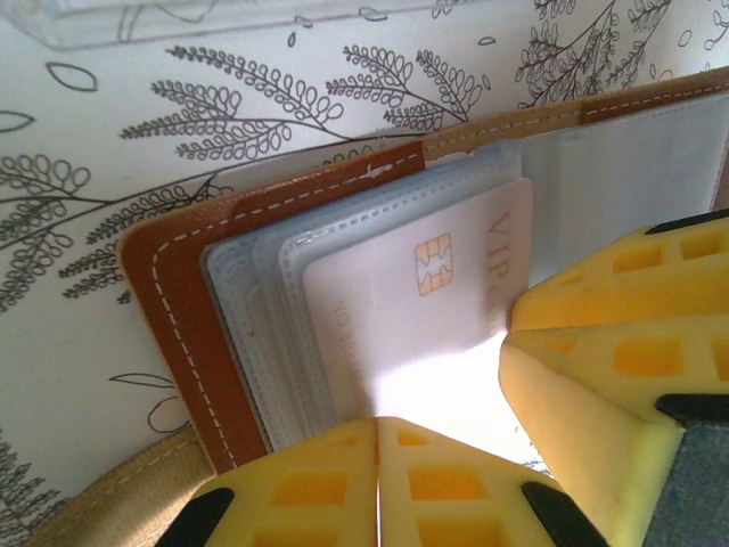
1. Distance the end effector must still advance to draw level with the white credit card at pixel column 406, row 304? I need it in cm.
The white credit card at pixel column 406, row 304 is 0.6 cm ahead.
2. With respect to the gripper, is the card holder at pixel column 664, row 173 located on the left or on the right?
I'd say right.
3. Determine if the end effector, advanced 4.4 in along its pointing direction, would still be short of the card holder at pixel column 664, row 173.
no
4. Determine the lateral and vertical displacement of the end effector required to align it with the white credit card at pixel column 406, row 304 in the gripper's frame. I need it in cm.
The sideways and vertical offset from the gripper's axis to the white credit card at pixel column 406, row 304 is 0.6 cm to the right and 2.8 cm up.
